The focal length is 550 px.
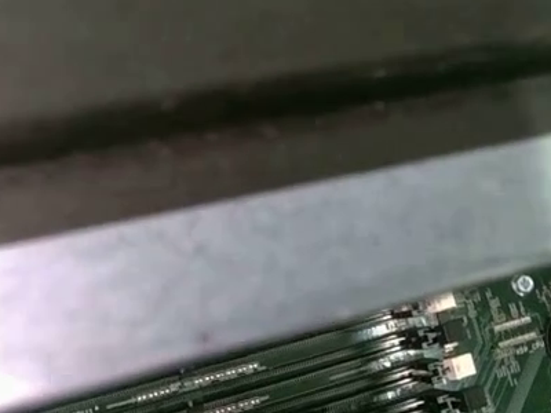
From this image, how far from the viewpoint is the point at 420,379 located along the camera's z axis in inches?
6.67

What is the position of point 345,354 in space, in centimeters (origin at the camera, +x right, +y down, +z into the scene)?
(2.2, 4.6, 16.9)

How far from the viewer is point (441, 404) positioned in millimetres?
163

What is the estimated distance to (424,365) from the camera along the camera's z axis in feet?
0.55

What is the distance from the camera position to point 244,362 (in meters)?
0.17

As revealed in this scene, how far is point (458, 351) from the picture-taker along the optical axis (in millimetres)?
161

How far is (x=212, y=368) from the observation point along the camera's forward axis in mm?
163

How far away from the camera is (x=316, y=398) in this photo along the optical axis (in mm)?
165

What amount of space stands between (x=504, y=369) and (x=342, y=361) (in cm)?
5.8

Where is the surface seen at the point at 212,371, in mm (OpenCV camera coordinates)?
(-19, 49, 162)

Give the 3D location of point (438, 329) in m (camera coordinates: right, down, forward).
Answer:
(0.050, 0.038, 0.163)

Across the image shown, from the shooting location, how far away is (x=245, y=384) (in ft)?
0.54

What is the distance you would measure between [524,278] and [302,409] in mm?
89

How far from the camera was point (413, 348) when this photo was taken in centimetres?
17.1

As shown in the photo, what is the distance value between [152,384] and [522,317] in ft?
0.41
